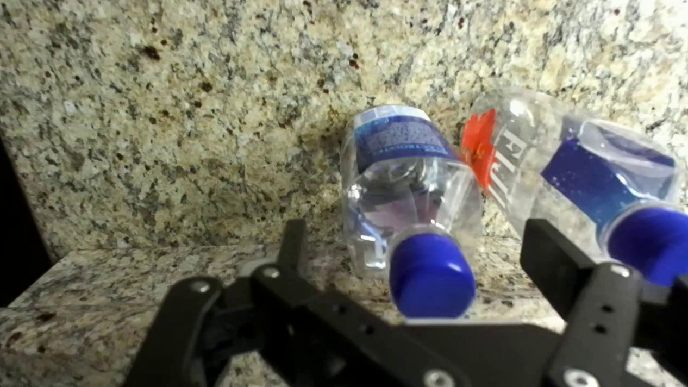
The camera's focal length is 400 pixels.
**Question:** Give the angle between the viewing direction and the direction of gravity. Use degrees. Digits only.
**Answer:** 24

